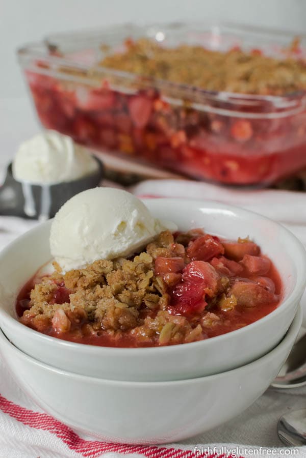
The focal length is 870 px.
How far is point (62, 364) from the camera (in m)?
0.341
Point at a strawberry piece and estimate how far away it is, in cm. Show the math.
Location: (194, 287)
Endpoints: (178, 313), (209, 264)
Apparent size = √((209 - 178)² + (313 - 264)²) = 58 px
Real size ≈ 2.5 cm
Depth = focal length · real size / apparent size = 870 · 2.5 / 58 = 37.5 cm
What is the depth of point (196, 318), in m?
0.365
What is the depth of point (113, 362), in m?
0.331
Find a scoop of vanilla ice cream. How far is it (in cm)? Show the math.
Location: (102, 228)
Endpoints: (50, 240), (172, 223)
Apparent size = √((172 - 50)² + (240 - 223)²) = 123 px
Real size ≈ 5.9 cm
Depth = focal length · real size / apparent size = 870 · 5.9 / 123 = 41.7 cm
